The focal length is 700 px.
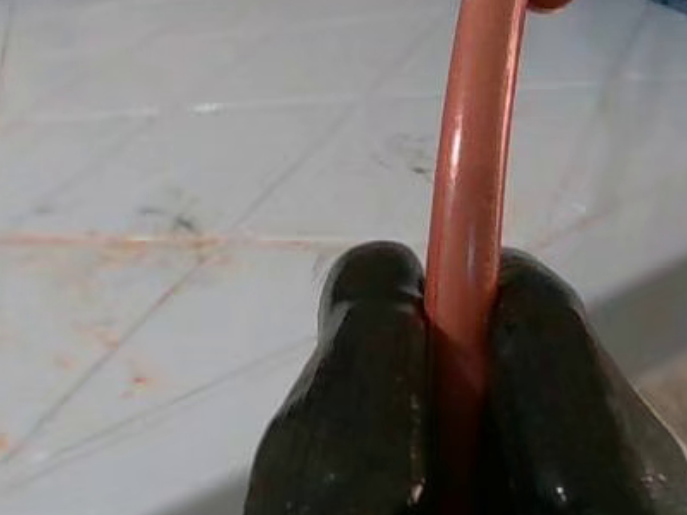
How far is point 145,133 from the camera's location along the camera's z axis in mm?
350

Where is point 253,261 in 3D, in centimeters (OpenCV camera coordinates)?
(-2.9, 0.1, 23.2)

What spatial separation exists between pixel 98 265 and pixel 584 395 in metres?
0.220

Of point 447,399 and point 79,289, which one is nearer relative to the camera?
point 447,399

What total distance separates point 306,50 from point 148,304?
222mm

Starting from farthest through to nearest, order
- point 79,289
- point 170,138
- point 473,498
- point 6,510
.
1. point 170,138
2. point 79,289
3. point 6,510
4. point 473,498

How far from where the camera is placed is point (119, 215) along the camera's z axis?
0.921ft

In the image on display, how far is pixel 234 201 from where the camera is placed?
26.8 cm

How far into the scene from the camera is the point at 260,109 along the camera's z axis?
1.121 ft

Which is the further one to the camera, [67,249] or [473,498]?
[67,249]

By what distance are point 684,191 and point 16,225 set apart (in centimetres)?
25.2

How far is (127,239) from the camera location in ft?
0.864

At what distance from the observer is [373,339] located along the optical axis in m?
0.069

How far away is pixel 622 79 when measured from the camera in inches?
10.91

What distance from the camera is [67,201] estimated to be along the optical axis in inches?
11.91

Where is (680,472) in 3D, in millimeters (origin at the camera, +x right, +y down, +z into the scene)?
(29, 19, 59)

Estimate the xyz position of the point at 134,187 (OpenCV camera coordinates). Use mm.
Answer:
(-86, -29, 299)

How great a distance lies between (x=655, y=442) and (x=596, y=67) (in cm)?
26.4

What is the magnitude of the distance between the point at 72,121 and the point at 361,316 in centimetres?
36.0

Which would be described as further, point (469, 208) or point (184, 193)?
point (184, 193)

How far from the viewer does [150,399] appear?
0.190 m

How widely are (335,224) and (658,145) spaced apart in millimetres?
114

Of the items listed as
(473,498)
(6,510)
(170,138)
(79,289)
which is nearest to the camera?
(473,498)
